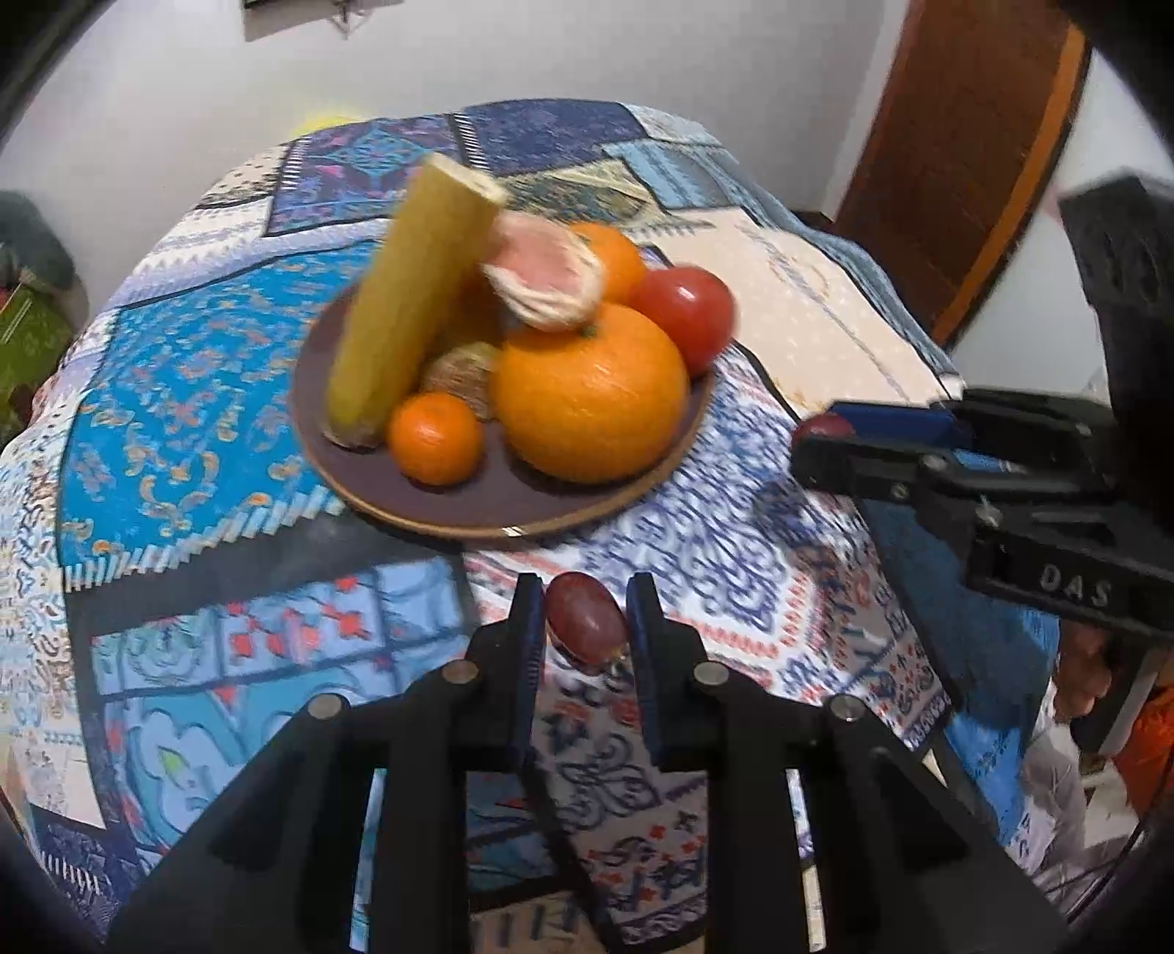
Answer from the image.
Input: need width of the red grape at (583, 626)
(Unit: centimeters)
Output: Probably around 2.8 centimeters.
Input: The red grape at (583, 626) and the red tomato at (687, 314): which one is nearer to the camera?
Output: That's the red grape.
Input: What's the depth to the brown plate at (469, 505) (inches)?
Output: Its depth is about 6.0 inches.
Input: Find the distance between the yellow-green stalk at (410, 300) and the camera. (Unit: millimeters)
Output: I'd estimate 131 millimeters.
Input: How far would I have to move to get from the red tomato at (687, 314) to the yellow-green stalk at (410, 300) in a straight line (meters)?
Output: They're about 0.103 meters apart.
